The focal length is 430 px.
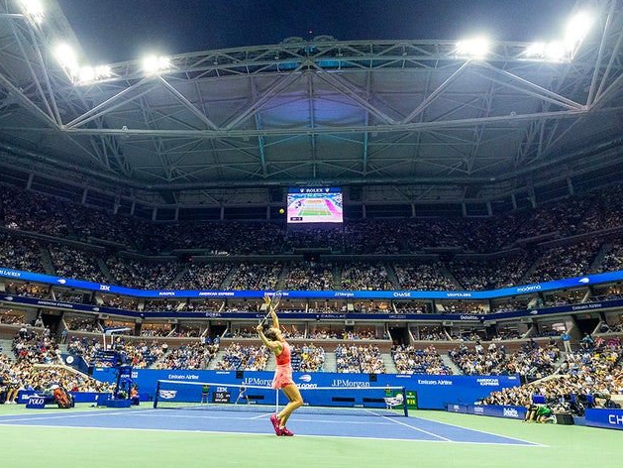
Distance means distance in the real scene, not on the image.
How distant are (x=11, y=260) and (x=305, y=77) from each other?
3181cm

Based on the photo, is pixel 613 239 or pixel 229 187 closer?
pixel 613 239

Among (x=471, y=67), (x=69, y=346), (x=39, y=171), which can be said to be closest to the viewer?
(x=471, y=67)

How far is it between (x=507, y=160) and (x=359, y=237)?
17684mm

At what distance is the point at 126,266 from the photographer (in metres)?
47.8

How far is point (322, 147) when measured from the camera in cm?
4346

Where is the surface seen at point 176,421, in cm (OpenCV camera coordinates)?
(-360, 500, 1128)

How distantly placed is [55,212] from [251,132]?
2811 centimetres

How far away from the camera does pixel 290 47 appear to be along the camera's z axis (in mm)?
27083

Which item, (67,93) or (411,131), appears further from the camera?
(411,131)

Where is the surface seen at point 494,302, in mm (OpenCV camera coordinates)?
(18164, 6880, 43984)

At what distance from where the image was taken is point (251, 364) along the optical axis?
113ft

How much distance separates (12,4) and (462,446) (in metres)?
31.9

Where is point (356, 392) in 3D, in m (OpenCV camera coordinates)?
(3.02, 10.89, 29.84)

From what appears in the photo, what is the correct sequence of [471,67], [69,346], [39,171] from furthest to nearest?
[39,171]
[69,346]
[471,67]

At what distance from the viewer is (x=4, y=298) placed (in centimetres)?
3671

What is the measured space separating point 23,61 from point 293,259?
102 feet

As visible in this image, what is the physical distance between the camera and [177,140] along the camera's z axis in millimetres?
41483

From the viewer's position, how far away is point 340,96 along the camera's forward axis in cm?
3470

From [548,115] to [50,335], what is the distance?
4449 centimetres

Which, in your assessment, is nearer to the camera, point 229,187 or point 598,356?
point 598,356

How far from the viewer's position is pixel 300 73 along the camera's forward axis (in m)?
29.6

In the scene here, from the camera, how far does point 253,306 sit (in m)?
44.3
